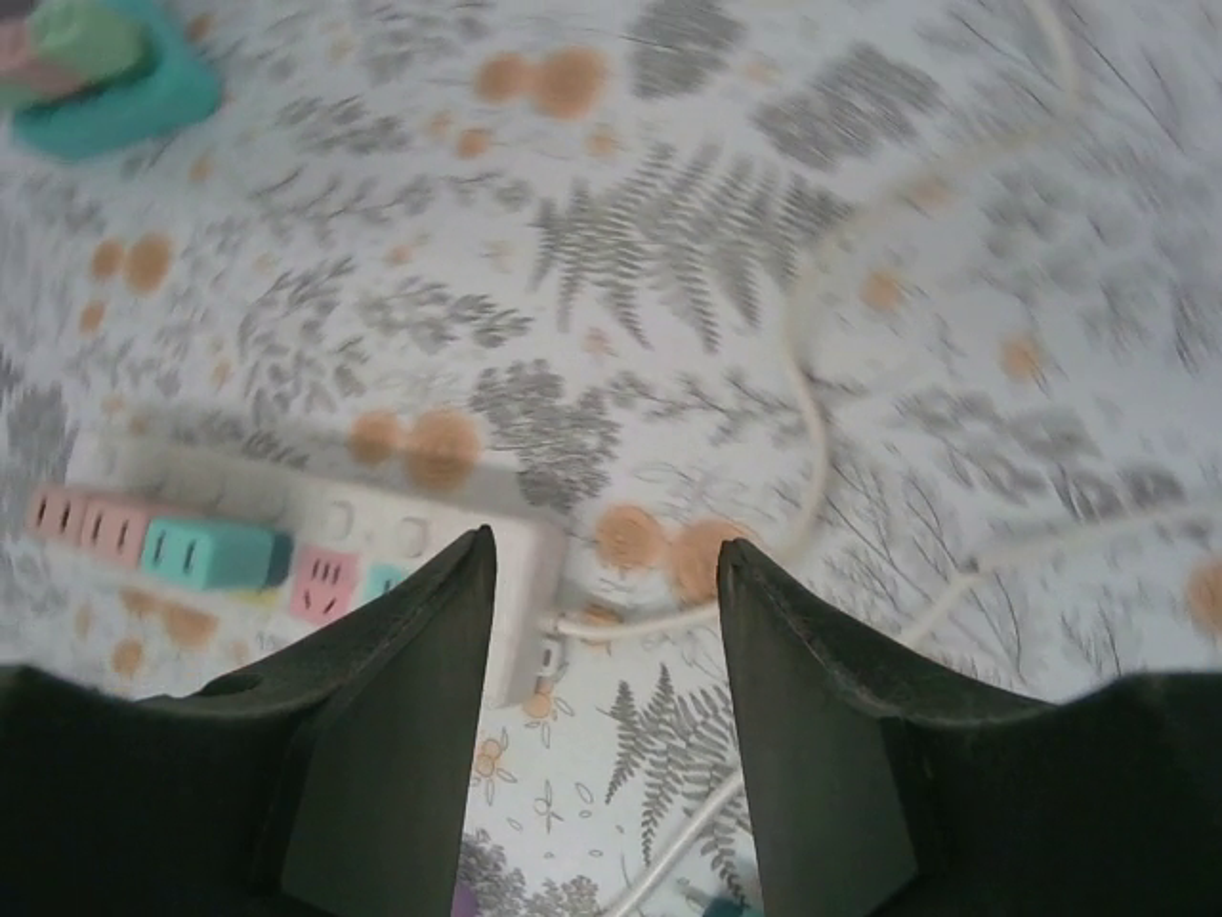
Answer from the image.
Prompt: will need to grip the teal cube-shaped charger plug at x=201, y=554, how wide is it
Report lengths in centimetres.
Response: About 2.9 centimetres across.

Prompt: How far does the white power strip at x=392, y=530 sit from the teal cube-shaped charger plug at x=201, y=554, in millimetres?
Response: Close to 77 millimetres.

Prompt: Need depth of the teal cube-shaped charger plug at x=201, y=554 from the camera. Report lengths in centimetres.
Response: 30.9 centimetres, roughly.

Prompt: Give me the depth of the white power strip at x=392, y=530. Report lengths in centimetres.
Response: 33.1 centimetres from the camera.

